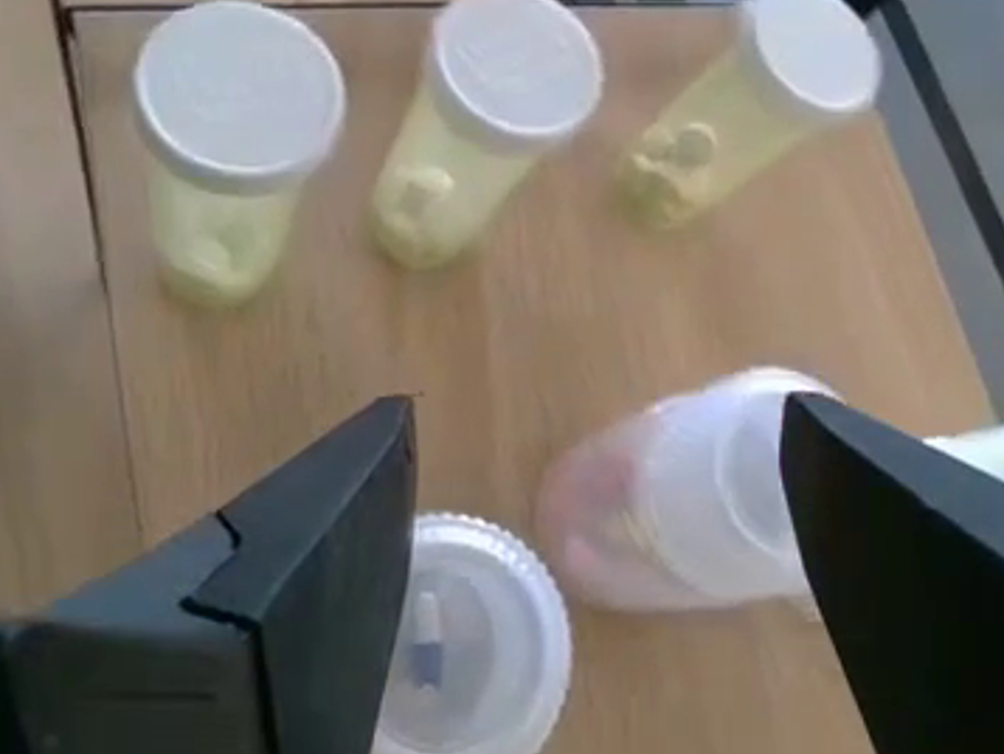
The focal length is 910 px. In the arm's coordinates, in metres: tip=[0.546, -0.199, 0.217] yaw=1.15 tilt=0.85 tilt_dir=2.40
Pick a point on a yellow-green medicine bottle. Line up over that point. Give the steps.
Yellow-green medicine bottle: at (237, 74)
Spot straight below the gripper: (455, 521)
Offset right in the picture: about -0.049 m
Offset up in the picture: about 0.046 m
Picture right, in the arm's axes = (cos(yaw), sin(yaw)) = (cos(1.15), sin(1.15)) = (0.408, 0.913)
Picture up, in the arm's axes = (-sin(yaw), cos(yaw)) = (-0.913, 0.408)
Move = offset right * picture right + offset up * picture up = -0.049 * (0.408, 0.913) + 0.046 * (-0.913, 0.408) = (-0.062, -0.026) m
Goal = tip + move = (0.546, -0.199) + (-0.062, -0.026) = (0.484, -0.225) m
Distance to move = sqrt((-0.062)^2 + (-0.026)^2) = 0.067 m
Already lined up (within 0.02 m)? 0.067 >= 0.02, so no
